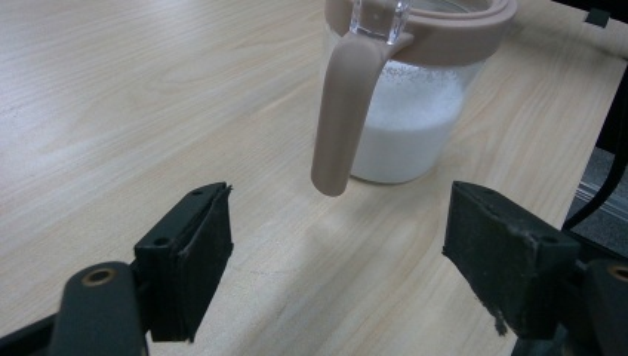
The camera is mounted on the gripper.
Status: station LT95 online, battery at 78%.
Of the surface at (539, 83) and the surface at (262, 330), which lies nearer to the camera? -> the surface at (262, 330)
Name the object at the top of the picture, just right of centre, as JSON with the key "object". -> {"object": "clear container of white powder with a beige handle"}
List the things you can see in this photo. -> A clear container of white powder with a beige handle and rim, a light wooden table, two black gripper fingers and a black cable.
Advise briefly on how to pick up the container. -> Grip the handle and keep it upright.
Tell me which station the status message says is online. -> The station online is LT95.
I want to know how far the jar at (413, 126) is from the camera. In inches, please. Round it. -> ~6 inches
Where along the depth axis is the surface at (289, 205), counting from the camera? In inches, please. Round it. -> ~7 inches
